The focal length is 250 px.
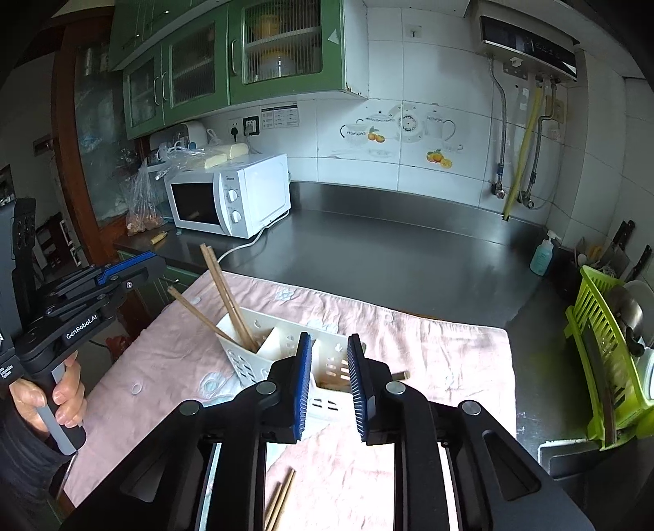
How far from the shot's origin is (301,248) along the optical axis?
2.597ft

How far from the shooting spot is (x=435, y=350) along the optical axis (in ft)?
1.453

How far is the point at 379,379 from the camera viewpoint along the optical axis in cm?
7.9

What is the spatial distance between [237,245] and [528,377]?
916 millimetres

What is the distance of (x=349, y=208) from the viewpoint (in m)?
1.012

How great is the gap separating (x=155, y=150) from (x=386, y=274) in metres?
1.271

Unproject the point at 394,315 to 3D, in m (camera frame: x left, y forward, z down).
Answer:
(-0.147, 0.525, 0.082)

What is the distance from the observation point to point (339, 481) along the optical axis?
262 millimetres

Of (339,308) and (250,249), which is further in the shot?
(250,249)

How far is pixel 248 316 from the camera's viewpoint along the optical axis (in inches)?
13.76

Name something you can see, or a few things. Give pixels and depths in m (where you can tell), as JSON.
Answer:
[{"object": "steel counter", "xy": [388, 253], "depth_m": 0.765}, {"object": "white caddy", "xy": [286, 351]}, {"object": "pink towel", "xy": [429, 351], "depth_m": 0.442}]

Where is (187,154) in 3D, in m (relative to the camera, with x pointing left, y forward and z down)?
(0.530, 0.774, -0.473)

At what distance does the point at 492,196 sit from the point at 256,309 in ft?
2.982

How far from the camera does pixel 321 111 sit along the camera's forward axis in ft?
2.705

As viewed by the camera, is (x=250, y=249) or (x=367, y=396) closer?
(x=367, y=396)

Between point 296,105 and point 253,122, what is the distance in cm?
22.2

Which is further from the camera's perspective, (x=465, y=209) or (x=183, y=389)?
(x=465, y=209)

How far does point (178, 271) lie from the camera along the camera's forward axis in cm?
80.5
